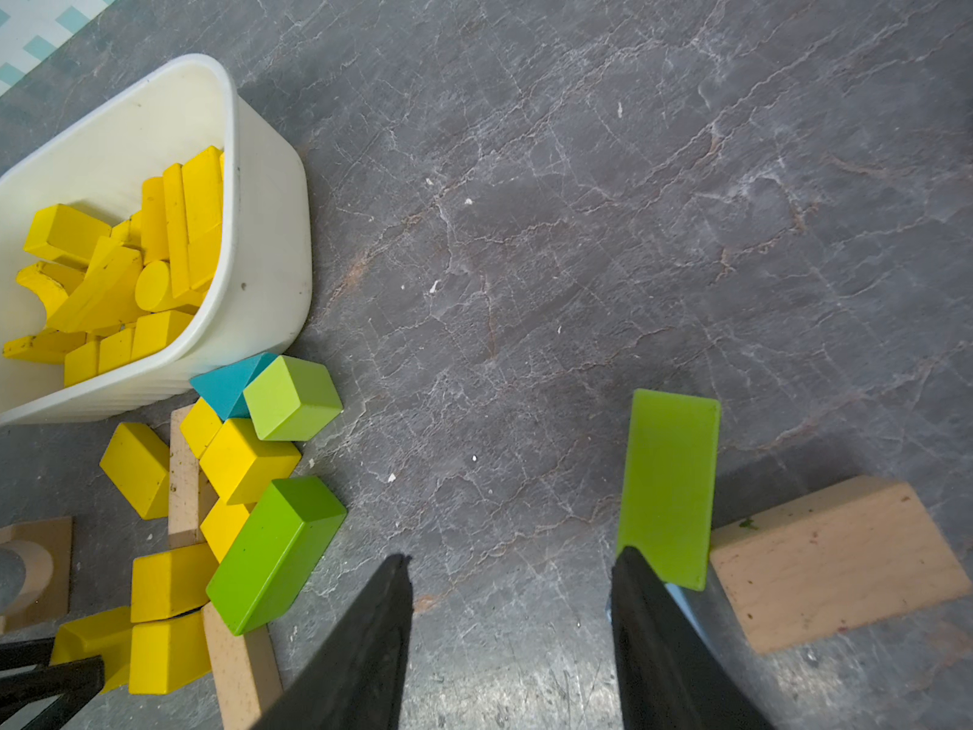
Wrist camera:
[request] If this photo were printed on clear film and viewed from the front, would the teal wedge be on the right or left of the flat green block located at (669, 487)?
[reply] left
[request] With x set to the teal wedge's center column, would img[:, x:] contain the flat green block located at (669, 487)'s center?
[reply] yes
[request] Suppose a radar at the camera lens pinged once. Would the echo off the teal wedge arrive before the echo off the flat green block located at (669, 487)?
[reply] no
